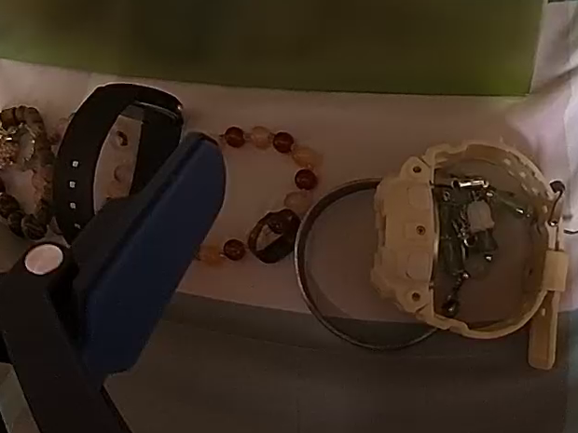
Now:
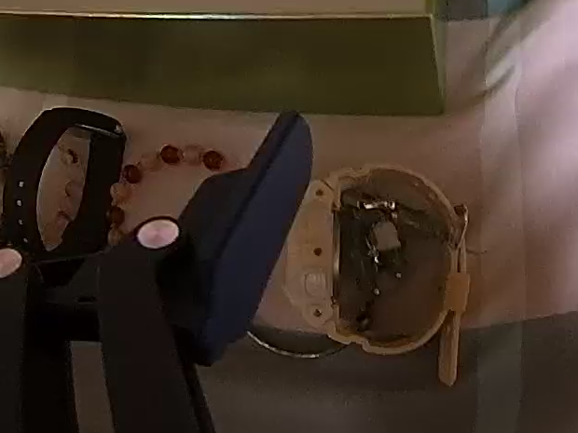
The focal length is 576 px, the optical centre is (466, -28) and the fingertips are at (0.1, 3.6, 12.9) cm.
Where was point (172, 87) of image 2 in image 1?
[234, 65]
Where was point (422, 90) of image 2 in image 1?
[515, 65]
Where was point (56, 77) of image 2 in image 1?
[103, 55]
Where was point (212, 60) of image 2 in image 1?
[280, 35]
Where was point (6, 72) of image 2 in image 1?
[46, 49]
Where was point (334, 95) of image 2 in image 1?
[415, 72]
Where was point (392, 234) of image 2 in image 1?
[485, 214]
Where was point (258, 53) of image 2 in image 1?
[334, 27]
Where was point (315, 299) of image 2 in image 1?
[414, 281]
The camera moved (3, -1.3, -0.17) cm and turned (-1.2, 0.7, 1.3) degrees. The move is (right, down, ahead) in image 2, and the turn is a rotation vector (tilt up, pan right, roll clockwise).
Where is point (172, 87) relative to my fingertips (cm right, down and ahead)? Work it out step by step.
In image 1: (234, 65)
Lens distortion: too large to triangulate
Estimated depth ≈ 19.9 cm
Right of the camera ≈ -11.3 cm
Down from the camera ≈ 4.4 cm
Offset = (right, down, depth) - fingertips = (-11.3, 4.4, 19.9) - (0.1, 3.6, 12.9) = (-11.4, 0.8, 7.0) cm
Is that point where the fingertips would close? no
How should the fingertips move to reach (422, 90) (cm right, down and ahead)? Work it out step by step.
In image 1: (515, 65)
Lens distortion: small
Without the rotation = (515, 65) rotated by (1.2, -0.7, -1.3) degrees = (510, 52)
Shift in x = 510 - 422 = 88 px
Pixels from centre = 510 - 466 = 44 px
Depth = (focal length * move right - pixels from centre * move ahead) / shift = (576 * 3 - 44 * (-0.17)) / 88 = (1728 - (-7.48)) / 88 = 1735.48 / 88 = 19.7 cm
Right of the camera = (x - centre x) * depth / focal length = (422 - 466) * 19.7 / 576 = -1.5 cm
Down from the camera = (y - centre y) * depth / focal length = (90 - (-28)) * 19.7 / 576 = 4.0 cm
Offset = (right, down, depth) - fingertips = (-1.5, 4.0, 19.7) - (0.1, 3.6, 12.9) = (-1.6, 0.4, 6.8) cm
Is that point where the fingertips would close? no
